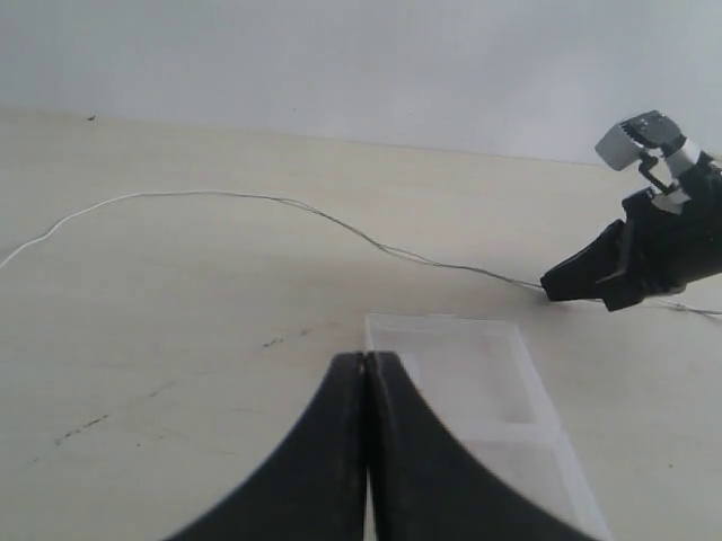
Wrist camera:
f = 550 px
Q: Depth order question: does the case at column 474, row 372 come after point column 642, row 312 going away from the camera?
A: no
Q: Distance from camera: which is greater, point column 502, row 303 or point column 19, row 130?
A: point column 19, row 130
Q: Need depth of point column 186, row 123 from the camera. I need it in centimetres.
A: approximately 67.0 cm
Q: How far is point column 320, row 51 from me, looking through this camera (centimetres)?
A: approximately 61.7 cm
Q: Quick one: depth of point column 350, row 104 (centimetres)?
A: approximately 65.4 cm
